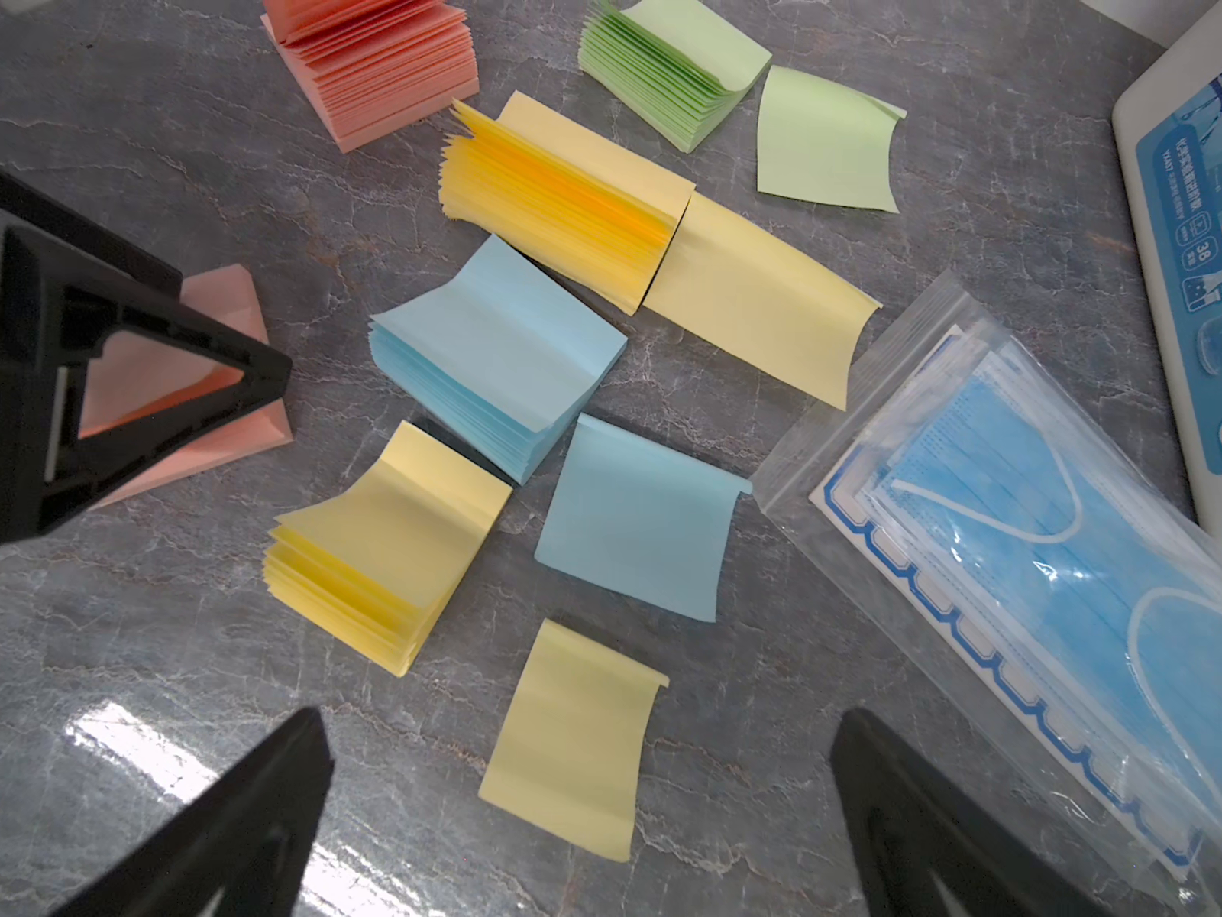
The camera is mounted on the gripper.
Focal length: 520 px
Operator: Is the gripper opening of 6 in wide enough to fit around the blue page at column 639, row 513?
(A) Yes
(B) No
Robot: A
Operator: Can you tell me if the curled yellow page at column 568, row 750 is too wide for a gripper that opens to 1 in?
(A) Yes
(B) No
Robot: A
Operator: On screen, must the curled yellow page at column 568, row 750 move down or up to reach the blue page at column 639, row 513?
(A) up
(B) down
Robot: A
